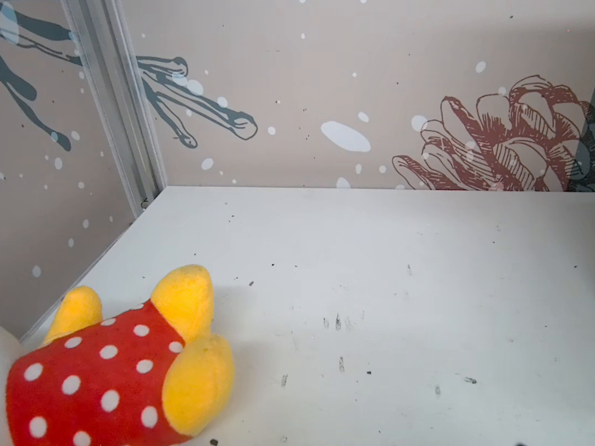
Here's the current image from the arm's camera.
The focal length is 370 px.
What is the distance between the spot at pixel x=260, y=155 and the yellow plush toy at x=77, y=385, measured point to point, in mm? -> 365mm
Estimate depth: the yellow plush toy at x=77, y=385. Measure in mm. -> 174mm
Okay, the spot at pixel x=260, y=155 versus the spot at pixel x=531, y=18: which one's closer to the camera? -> The spot at pixel x=531, y=18
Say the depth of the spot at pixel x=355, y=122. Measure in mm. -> 464mm
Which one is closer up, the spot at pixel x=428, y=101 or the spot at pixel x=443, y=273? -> The spot at pixel x=443, y=273
